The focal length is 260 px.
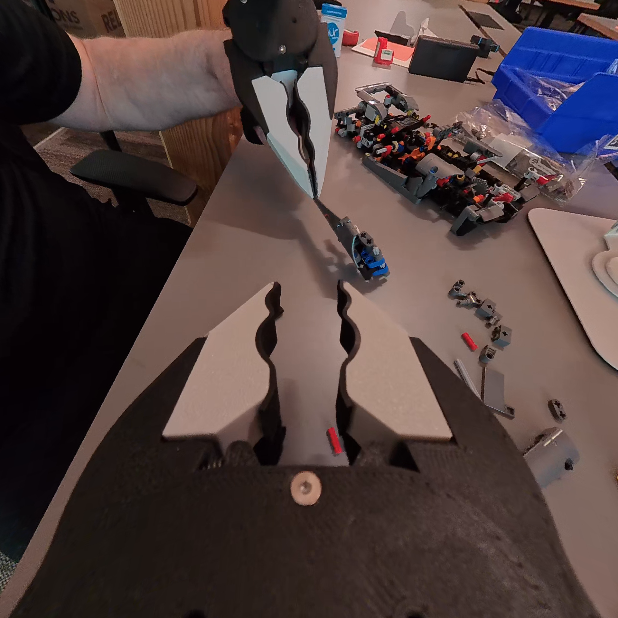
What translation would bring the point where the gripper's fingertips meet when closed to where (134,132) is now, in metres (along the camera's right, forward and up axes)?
(-1.130, 1.521, 1.123)

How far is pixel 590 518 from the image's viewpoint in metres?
0.17

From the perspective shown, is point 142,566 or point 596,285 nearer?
point 142,566

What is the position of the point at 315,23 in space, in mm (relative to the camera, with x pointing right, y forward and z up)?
(6, 212, 234)

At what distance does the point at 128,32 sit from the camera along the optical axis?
0.50m

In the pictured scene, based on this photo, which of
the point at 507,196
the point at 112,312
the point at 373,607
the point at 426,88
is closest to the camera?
the point at 373,607

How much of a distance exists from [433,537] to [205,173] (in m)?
0.85

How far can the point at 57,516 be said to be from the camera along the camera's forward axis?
5.50 inches

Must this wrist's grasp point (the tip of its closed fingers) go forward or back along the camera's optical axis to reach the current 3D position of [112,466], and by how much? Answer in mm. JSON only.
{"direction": "back", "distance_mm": 96}

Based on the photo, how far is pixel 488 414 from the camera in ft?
0.22

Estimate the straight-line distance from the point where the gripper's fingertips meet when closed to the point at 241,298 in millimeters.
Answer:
93

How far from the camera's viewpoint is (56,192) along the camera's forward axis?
0.31 metres

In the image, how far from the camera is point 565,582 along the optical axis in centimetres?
4.2

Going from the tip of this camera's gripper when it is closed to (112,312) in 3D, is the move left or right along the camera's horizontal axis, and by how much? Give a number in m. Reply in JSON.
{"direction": "left", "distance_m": 0.258}

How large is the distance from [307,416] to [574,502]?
18.2 cm

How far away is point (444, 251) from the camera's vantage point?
0.28 metres

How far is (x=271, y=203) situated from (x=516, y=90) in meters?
0.50

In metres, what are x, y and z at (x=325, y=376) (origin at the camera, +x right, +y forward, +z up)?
(0.013, 0.196, -0.051)

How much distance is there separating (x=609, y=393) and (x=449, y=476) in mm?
271

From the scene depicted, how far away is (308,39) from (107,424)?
325mm

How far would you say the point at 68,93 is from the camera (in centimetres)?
29.9

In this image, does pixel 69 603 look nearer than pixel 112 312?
Yes

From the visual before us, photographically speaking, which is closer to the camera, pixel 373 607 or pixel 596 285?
pixel 373 607

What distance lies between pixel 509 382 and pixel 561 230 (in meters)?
0.24

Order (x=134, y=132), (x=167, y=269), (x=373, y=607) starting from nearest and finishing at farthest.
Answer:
(x=373, y=607)
(x=167, y=269)
(x=134, y=132)

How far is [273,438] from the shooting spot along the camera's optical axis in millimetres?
170

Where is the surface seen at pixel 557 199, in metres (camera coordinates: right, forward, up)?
(0.342, 0.356, 0.151)
